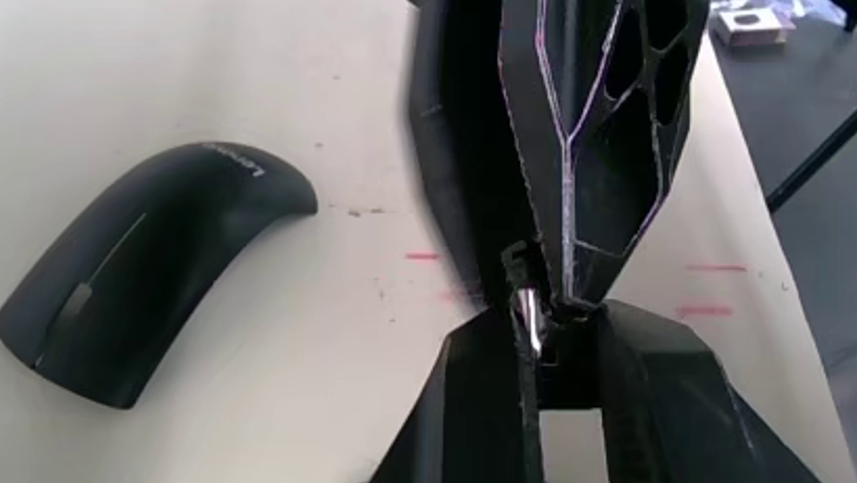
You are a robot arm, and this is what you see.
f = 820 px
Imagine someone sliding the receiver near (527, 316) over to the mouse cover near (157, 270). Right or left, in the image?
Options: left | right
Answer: left
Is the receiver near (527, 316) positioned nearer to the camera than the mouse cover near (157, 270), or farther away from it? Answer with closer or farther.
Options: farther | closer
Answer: closer
